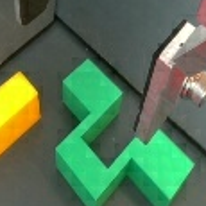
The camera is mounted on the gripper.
In terms of depth, which comes first from the camera: the green notched block @ (86, 167) or point (142, 20)?
green notched block @ (86, 167)

For this image, determine the depth of point (126, 192). Give it in cm.
31.5

is point (42, 31) behind point (29, 183) depth-wise
True or false?
True.

Give the depth of point (158, 190) relative to the camera. Give it in cm.
29.3

Which has the larger distance to the camera, point (196, 40) or point (69, 178)?
point (69, 178)

what's the real distance point (158, 190) to the green notched block @ (86, 167)
Give it in cm.
7.5

What's the as-the-crow-flies distance from point (126, 192) to point (69, 178) in cm?
6.5

